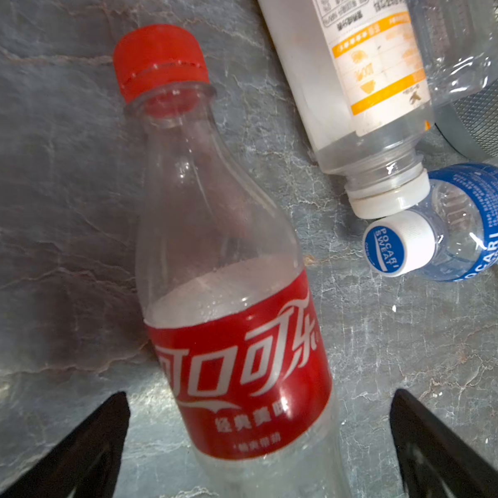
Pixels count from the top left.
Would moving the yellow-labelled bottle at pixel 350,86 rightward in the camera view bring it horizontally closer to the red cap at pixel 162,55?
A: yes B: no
B: no
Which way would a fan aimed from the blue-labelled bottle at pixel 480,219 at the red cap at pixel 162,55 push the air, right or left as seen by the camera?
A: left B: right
A: left
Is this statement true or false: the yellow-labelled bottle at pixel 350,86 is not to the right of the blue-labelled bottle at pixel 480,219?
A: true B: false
A: true
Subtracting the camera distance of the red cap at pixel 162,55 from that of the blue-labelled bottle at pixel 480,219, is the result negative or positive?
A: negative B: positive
B: positive
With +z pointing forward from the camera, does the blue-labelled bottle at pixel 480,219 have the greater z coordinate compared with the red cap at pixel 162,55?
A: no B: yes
B: yes
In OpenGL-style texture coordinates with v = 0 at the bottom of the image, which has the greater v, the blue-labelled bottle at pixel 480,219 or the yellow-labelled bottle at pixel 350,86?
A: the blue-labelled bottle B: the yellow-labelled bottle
B: the yellow-labelled bottle
